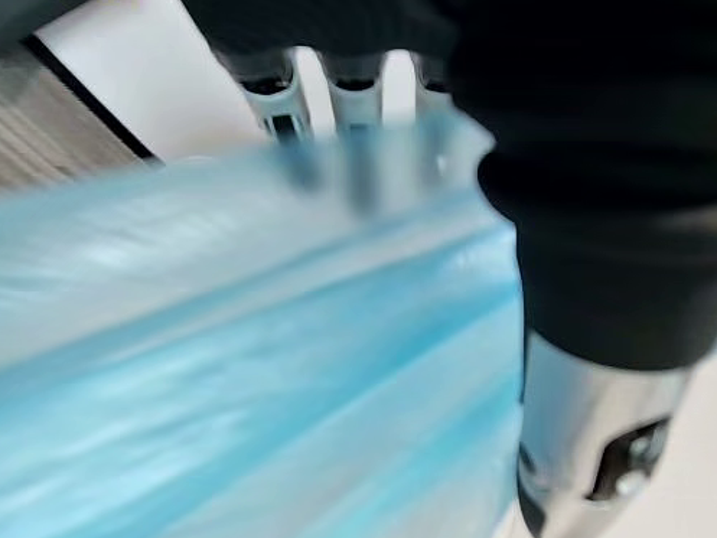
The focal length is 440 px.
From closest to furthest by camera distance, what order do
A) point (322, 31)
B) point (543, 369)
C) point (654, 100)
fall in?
point (654, 100) → point (322, 31) → point (543, 369)

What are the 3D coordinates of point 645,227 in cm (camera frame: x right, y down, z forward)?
(4.3, -0.6, 6.0)

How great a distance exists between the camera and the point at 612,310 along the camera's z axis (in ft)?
0.26

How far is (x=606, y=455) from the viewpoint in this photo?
104 millimetres

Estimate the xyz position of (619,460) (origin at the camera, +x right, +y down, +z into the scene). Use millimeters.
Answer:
(67, 49, 103)

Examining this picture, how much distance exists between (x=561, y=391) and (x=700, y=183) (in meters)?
0.06

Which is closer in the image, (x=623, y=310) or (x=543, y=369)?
(x=623, y=310)

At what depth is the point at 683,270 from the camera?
0.221 ft

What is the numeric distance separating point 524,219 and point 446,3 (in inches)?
1.37

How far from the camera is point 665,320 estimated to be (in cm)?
7.7

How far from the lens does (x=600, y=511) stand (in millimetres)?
117

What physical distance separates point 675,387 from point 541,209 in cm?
5.6

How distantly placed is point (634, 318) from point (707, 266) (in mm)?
17

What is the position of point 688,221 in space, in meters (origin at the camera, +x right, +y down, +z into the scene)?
(0.048, -0.007, 0.058)

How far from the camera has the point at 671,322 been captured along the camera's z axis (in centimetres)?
7.6

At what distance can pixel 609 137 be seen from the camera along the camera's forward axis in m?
0.06

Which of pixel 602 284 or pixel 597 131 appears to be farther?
pixel 602 284

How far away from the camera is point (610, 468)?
0.10 meters

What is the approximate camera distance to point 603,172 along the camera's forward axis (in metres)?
0.06

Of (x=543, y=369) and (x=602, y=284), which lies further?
(x=543, y=369)

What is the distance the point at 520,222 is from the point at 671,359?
4.5 centimetres

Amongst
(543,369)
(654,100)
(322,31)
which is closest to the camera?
(654,100)

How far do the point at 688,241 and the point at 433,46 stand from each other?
0.05 meters
